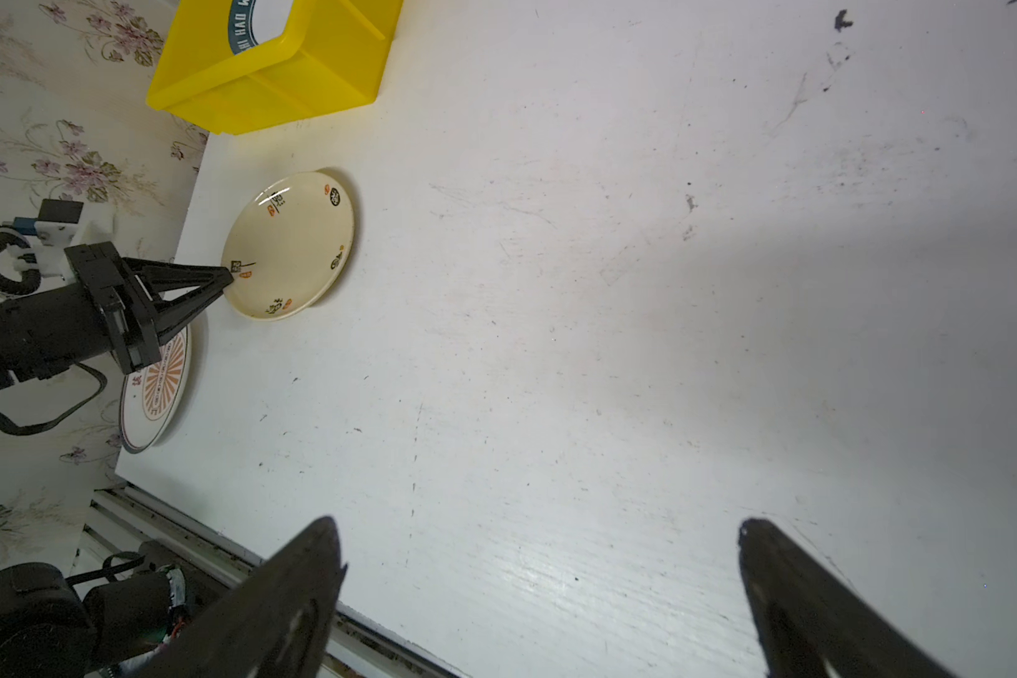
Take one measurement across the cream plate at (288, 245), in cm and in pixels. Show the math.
Real span ≈ 17.9 cm
Edge pixels: (230, 303), (344, 190)
Span in pixels = sqrt((344 - 230)^2 + (303 - 190)^2) = 161 px
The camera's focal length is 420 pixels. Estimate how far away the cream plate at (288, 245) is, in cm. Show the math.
Depth = focal length * real span / span in pixels = 420 * 17.9 / 161 = 46.7 cm
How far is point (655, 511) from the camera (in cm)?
22.1
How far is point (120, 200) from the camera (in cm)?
63.2
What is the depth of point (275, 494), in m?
0.384
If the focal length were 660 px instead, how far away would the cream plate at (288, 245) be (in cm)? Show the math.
Depth = focal length * real span / span in pixels = 660 * 17.9 / 161 = 73.4 cm
